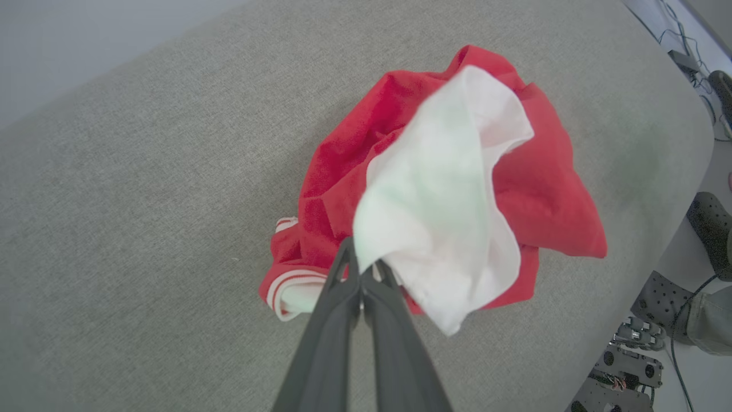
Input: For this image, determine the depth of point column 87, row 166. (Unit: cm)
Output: Roughly 20.1 cm.
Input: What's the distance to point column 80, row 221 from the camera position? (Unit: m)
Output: 0.190 m or so.
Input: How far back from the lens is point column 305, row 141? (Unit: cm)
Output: Approximately 22.8 cm.
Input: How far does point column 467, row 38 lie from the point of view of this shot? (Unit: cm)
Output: Roughly 29.1 cm from the viewpoint.
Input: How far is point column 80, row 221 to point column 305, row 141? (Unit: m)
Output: I get 0.170 m.
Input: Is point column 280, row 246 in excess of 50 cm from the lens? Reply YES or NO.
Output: NO
